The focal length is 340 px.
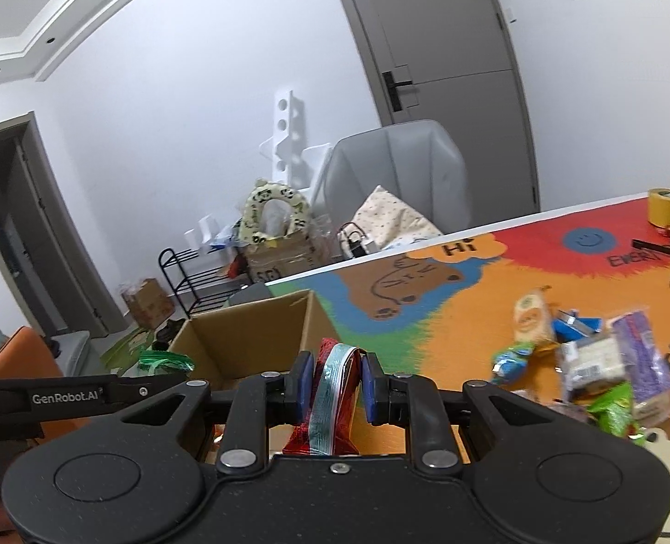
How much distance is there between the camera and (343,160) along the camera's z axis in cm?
113.9

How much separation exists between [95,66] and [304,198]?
1.940m

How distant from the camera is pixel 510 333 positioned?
0.344 m

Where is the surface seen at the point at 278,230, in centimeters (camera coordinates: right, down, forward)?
(-31.2, -23.2, 189.2)

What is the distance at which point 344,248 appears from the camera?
111.8 cm

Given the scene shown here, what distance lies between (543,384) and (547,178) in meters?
1.888

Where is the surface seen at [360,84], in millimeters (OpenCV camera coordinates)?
(142, -1062, 1741)

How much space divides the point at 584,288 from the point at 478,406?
1.297ft

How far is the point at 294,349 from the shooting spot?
0.383 meters

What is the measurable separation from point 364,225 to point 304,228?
0.754 metres

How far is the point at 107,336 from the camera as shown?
2569mm

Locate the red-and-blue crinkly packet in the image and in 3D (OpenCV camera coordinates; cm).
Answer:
(330, 401), at (-0.2, 4.6, 11.6)

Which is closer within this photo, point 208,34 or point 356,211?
point 356,211

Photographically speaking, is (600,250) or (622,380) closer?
(622,380)

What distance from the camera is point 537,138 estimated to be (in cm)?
166.4

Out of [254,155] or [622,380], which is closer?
[622,380]

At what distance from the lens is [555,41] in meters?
1.036

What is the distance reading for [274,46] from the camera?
65.60 inches
